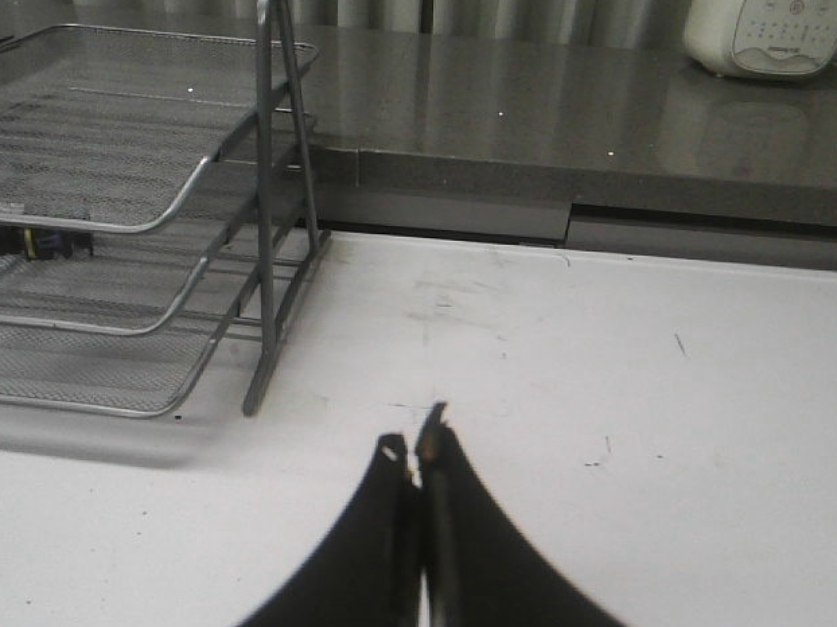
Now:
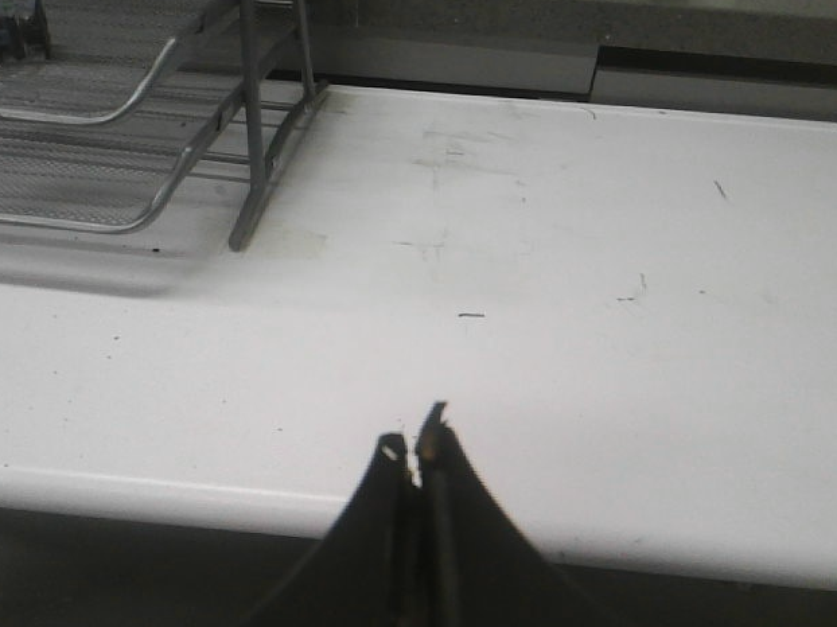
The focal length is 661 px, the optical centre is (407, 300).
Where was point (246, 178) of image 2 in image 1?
[258, 337]
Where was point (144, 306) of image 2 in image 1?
[168, 478]
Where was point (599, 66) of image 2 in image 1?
[572, 217]
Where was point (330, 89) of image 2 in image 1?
[333, 237]
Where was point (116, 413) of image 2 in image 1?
[146, 593]
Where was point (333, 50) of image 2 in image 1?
[335, 203]
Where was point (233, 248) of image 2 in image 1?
[246, 413]
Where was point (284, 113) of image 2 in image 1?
[293, 269]
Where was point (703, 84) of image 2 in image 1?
[665, 234]
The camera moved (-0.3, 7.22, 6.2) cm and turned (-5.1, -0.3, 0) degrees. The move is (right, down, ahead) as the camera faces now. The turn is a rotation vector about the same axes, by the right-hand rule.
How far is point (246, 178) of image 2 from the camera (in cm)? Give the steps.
Same point in image 1: (258, 337)
Lens distortion: small
Without the rotation = (258, 337) rotated by (5.1, 0.3, 0) degrees = (262, 278)
Shift in y = 278 − 178 = 100 px
Pixels from centre = 278 − 300 = -22 px
Depth = (focal length × move down − pixels from centre × move ahead) ÷ shift = (661 × 7.22 − (-22) × 6.2) ÷ 100 = (4772.42 − (-136.4)) ÷ 100 = 4908.82 ÷ 100 = 49.1 cm
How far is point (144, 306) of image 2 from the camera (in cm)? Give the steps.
Same point in image 1: (168, 478)
Lens distortion: small
Without the rotation = (168, 478) rotated by (5.1, 0.3, 0) degrees = (177, 416)
Shift in y = 416 − 306 = 110 px
Pixels from centre = 416 − 300 = 116 px
Depth = (focal length × move down − pixels from centre × move ahead) ÷ shift = (661 × 7.22 − 116 × 6.2) ÷ 110 = (4772.42 − 719.2) ÷ 110 = 4053.22 ÷ 110 = 36.8 cm
